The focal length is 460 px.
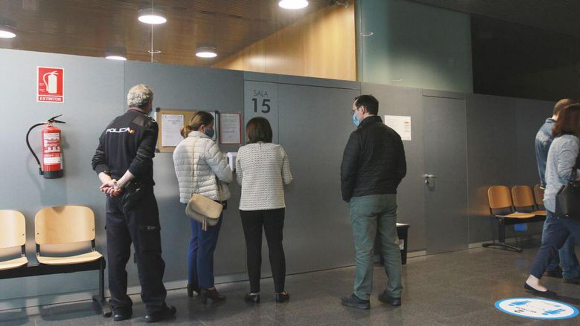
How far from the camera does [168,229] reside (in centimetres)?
419

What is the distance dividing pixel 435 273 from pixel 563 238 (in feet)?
4.37

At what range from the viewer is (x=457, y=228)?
603 centimetres

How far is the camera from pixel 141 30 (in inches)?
184

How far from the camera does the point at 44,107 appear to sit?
376 centimetres

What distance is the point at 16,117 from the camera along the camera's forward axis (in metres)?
3.67

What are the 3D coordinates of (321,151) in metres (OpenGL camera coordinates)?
(0.34, 0.12, -5.02)

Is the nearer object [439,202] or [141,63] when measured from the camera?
[141,63]

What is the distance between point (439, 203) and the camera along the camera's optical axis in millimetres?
5883

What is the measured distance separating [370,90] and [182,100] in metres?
2.27

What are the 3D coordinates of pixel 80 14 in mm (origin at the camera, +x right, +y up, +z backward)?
(-2111, 1503, -4691)

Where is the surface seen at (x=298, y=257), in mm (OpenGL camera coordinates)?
(87, -975, -4805)

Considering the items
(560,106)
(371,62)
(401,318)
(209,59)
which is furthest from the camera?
(371,62)

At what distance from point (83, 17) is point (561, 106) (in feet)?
15.1

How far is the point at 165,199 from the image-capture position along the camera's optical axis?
4188 millimetres

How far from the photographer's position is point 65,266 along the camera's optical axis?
336 centimetres

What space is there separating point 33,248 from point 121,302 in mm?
991

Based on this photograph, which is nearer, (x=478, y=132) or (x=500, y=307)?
(x=500, y=307)

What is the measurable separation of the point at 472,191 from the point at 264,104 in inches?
128

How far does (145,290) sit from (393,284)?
183 cm

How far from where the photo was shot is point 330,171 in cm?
508

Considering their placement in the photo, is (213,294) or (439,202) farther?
(439,202)

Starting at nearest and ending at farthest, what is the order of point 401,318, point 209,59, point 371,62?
point 401,318, point 209,59, point 371,62
